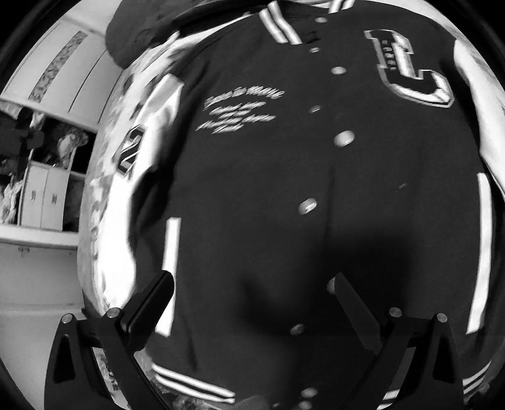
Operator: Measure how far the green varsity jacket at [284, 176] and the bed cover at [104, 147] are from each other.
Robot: The distance is about 26.8 inches.
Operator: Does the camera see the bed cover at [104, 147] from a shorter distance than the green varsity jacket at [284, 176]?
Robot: No.
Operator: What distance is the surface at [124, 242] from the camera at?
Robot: About 10.0 inches.
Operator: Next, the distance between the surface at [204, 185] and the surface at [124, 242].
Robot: Approximately 7.0 inches.
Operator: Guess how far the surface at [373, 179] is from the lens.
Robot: Around 4.7 inches.
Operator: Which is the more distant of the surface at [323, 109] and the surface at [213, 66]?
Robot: The surface at [213, 66] is farther.
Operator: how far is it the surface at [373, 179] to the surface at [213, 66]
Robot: The distance is about 11.0 inches.
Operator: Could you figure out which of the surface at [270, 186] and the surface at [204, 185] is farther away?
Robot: That would be the surface at [204, 185].
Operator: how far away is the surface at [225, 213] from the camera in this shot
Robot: The camera is 6.9 inches from the surface at [225, 213].
